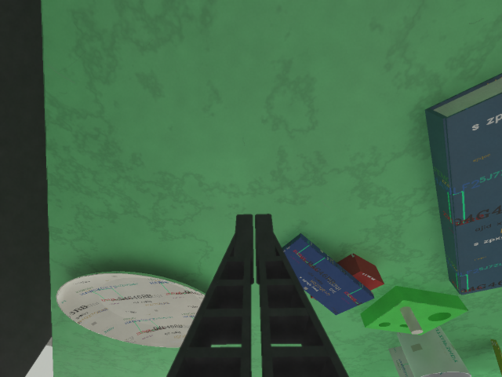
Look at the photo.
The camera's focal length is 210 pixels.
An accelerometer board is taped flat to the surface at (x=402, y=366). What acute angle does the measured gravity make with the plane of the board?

Around 0 deg

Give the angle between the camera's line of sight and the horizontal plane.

Around 53 deg

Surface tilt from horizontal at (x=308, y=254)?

Around 18 deg

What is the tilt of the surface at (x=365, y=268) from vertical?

Around 1 deg

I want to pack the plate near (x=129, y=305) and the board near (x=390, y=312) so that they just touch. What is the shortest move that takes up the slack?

Around 170 millimetres

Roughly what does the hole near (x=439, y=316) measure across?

Around 23 millimetres

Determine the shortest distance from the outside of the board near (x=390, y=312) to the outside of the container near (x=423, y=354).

Around 11 millimetres

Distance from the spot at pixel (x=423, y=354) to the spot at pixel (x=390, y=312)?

Around 100 millimetres

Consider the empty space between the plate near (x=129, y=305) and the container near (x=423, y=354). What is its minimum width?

Around 246 millimetres

